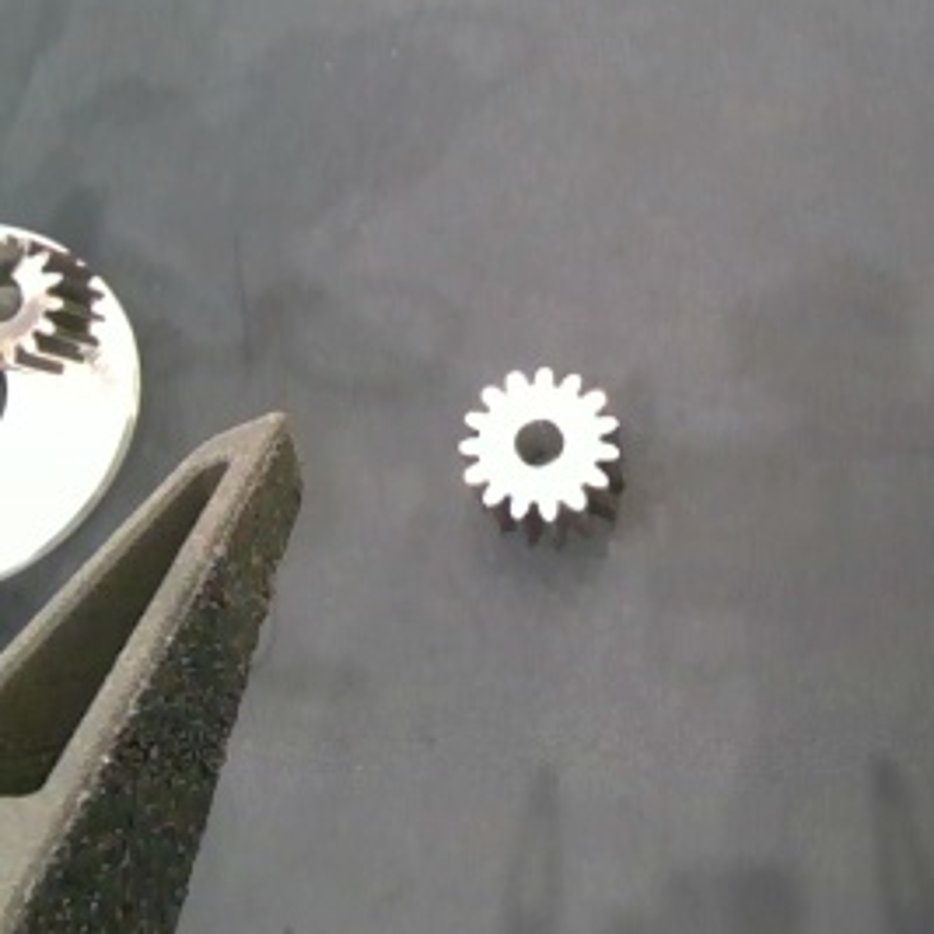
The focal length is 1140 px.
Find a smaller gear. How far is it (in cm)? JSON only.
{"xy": [36, 337], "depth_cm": 38.8}
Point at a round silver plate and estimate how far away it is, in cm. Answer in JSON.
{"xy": [22, 487], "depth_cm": 38.5}
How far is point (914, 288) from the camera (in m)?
0.397
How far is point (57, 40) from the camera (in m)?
0.447
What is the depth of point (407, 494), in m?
0.385
